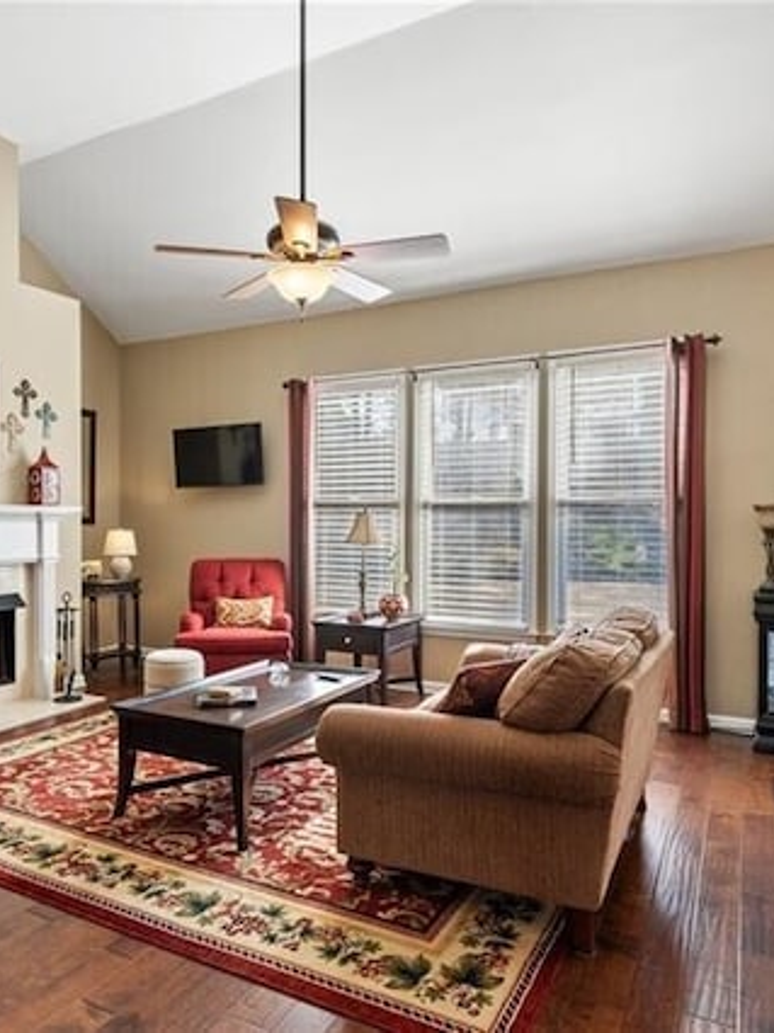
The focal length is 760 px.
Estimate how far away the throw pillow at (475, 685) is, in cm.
265.0
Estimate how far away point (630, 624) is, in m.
3.15
